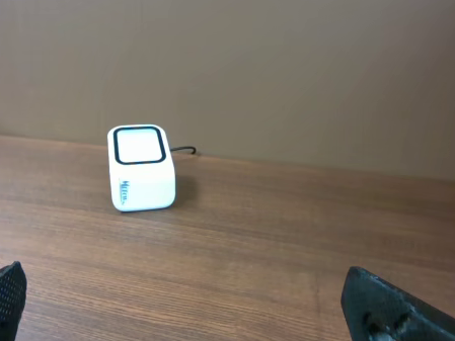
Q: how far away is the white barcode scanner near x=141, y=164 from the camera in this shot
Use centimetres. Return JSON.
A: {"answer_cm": 46.5}
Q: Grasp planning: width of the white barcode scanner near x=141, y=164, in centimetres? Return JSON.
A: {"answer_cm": 9.0}
